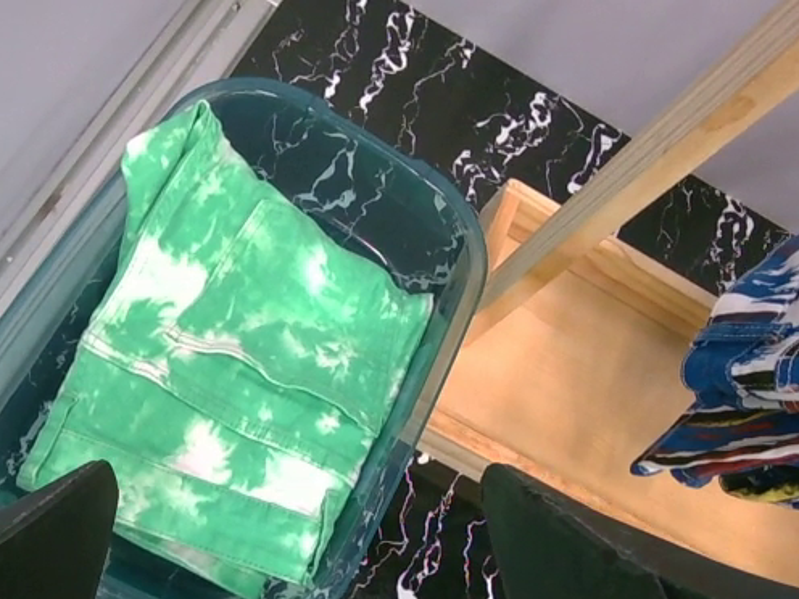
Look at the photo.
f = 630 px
In the picture, does the teal bin at column 471, row 274 sit to the left or to the right of the jaws of the gripper? Answer: right
Is the mint green trousers at column 231, row 371 left of the claw? Write 1 for yes and 0 for no. Answer: 1
Does forward motion of 400 mm put the gripper's fingertips on the near side of the point level with the teal bin at column 471, row 274? Write 1 for yes and 0 for no. Answer: 0
Looking at the picture, is the mint green trousers at column 231, row 371 down or up from the teal bin at column 471, row 274? Just say which. Answer: down
